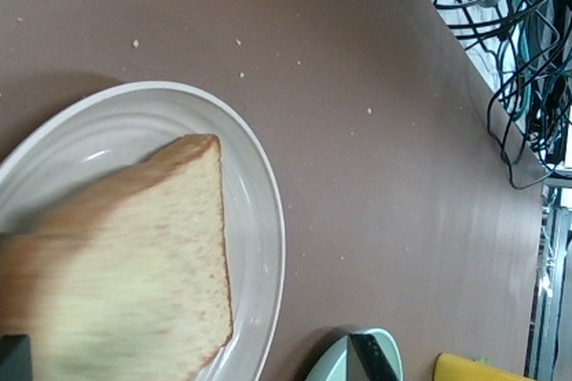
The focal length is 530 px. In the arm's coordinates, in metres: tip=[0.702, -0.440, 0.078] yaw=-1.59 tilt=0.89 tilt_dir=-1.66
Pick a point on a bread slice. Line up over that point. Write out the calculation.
Bread slice: at (114, 288)
Where the gripper would land: (94, 303)
Gap right in the image ≈ 0.010 m
Gap up in the image ≈ 0.003 m
Image right, in the arm's axes = (cos(yaw), sin(yaw)) = (cos(-1.59), sin(-1.59)) = (-0.019, -1.000)
Image up, in the arm's axes = (-sin(yaw), cos(yaw)) = (1.000, -0.019)
Move = gap right × image right + gap up × image up = 0.010 × (-0.019, -1.000) + 0.003 × (1.000, -0.019) = (0.003, -0.010) m
Target = tip + move = (0.702, -0.440) + (0.003, -0.010) = (0.705, -0.450) m
Distance to move = √(0.003² + (-0.010)²) = 0.010 m
Lined up to begin with (within 0.02 m)? 0.010 < 0.02, so yes
